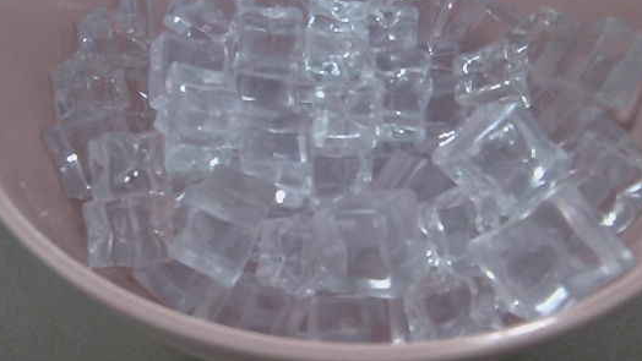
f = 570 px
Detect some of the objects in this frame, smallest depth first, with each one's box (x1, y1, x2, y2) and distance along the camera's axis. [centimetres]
- clear plastic ice cube: [168, 165, 276, 286]; 15.7 cm
- clear plastic ice cube: [82, 195, 169, 268]; 15.9 cm
- clear plastic ice cube: [77, 9, 147, 66]; 19.8 cm

